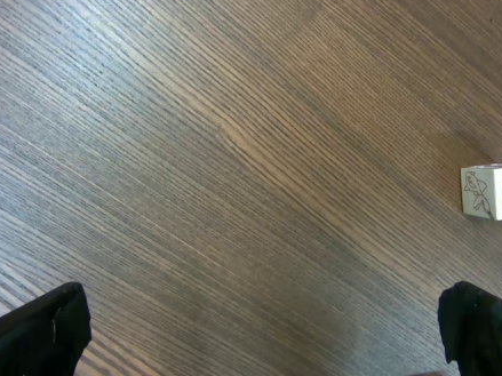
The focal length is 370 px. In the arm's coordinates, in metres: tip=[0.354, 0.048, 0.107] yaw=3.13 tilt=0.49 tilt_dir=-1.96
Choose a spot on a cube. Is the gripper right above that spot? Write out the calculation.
Cube: at (500, 191)
Going straight down, the gripper lands at: (229, 228)
Offset right in the image ≈ 0.153 m
Offset up in the image ≈ 0.023 m
Image right, in the arm's axes = (cos(yaw), sin(yaw)) = (cos(3.13), sin(3.13)) = (-1.000, 0.012)
Image up, in the arm's axes = (-sin(yaw), cos(yaw)) = (-0.012, -1.000)
Move = offset right × image right + offset up × image up = 0.153 × (-1.000, 0.012) + 0.023 × (-0.012, -1.000) = (-0.153, -0.021) m
New position = tip + move = (0.354, 0.048) + (-0.153, -0.021) = (0.201, 0.027) m
Length of the move = √((-0.153)² + (-0.021)²) = 0.154 m
Lined up (within 0.02 m)? 0.154 ≥ 0.02, so no
